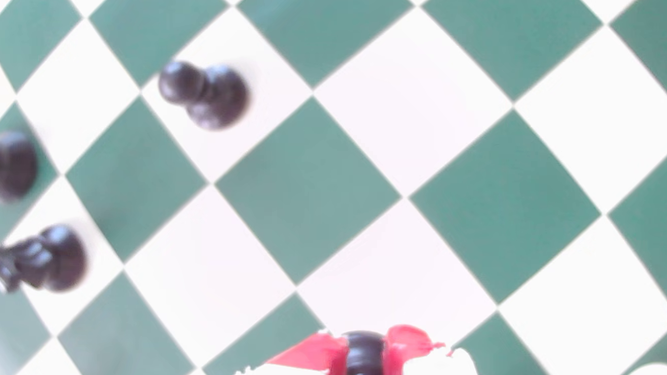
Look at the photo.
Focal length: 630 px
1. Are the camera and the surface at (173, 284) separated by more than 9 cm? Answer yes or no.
yes
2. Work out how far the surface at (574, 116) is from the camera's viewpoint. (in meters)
Looks like 0.152 m.
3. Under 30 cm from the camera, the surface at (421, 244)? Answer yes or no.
yes
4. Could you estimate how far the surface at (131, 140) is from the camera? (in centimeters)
17.7 cm, roughly.
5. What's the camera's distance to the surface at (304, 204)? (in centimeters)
Somewhere near 16.5 cm.
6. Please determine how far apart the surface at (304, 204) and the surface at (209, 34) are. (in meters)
That's roughly 0.058 m.
